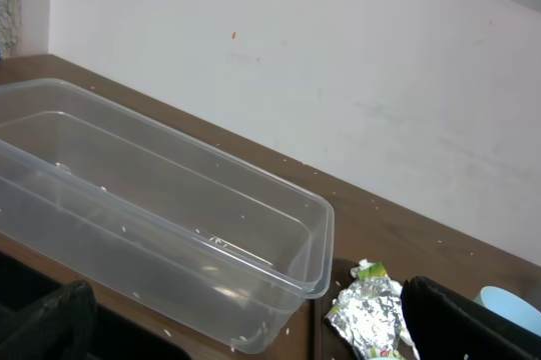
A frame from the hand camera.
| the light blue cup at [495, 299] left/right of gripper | right |
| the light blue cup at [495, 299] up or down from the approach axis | down |
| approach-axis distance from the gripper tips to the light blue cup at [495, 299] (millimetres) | 154 |
